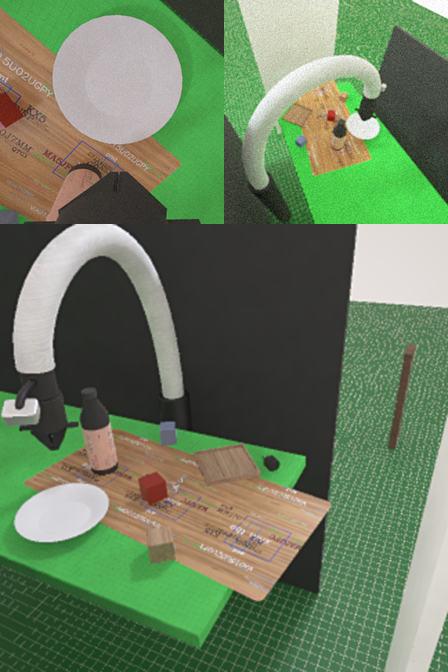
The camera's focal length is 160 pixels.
Q1. how much distance between gripper fingers and the block near (x=1, y=113)
A rough figure will do.
A1. 183 millimetres

